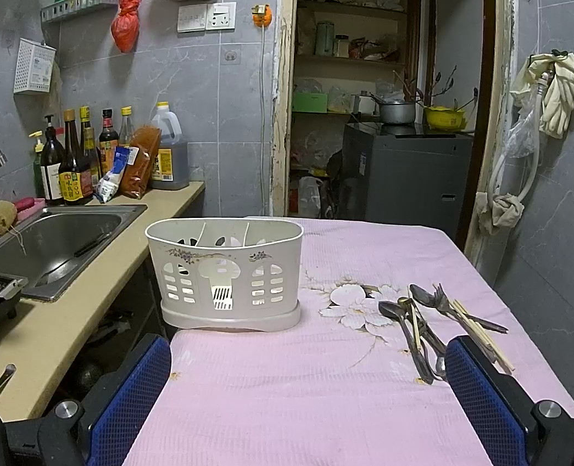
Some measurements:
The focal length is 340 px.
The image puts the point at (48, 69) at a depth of 0.73 m.
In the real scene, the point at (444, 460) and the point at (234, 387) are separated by 0.22 m, point to point.
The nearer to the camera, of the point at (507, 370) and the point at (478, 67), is the point at (507, 370).
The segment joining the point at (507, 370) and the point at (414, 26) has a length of 2.18 m.
